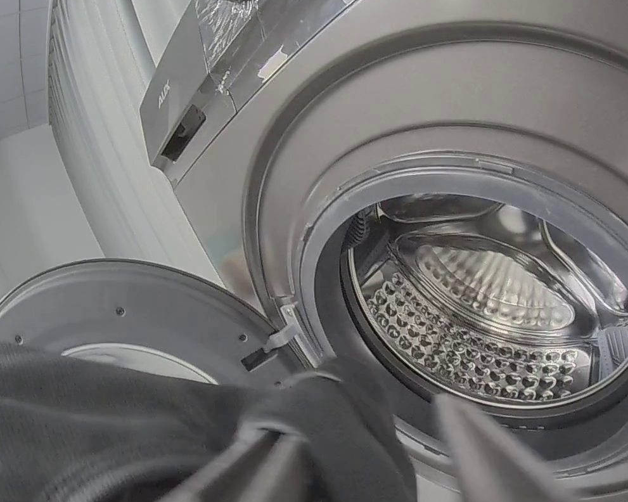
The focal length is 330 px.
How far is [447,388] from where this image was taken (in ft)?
1.231

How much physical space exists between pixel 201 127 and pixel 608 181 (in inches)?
12.71

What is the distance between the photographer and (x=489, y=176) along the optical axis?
154 millimetres

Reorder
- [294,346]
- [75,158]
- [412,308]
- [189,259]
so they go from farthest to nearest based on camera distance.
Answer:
[75,158] → [189,259] → [412,308] → [294,346]

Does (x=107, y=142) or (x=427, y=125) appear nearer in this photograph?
(x=427, y=125)

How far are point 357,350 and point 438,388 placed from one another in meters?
0.118

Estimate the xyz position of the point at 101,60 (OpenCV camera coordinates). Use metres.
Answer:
(-1.181, -0.979, 1.470)

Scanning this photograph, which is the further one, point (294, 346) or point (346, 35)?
point (294, 346)

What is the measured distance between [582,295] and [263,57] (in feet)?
1.734

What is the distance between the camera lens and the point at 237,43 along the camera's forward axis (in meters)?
0.211

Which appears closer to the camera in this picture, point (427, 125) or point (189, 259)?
point (427, 125)

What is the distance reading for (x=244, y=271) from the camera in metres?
0.380

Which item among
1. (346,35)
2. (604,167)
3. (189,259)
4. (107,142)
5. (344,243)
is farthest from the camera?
(107,142)

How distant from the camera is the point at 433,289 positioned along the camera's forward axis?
58.5cm

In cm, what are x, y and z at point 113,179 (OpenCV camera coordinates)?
(-138.4, -45.8, 208.0)

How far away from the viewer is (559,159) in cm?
13.0

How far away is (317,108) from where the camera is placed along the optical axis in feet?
0.696

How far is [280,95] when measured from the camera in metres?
0.216

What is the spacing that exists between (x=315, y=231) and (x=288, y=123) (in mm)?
88

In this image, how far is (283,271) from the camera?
34.8 centimetres

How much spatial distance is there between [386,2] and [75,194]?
4.455 metres

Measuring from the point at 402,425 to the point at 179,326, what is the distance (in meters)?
0.266

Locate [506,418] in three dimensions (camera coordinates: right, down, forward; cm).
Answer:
(20.8, 19.3, 30.8)
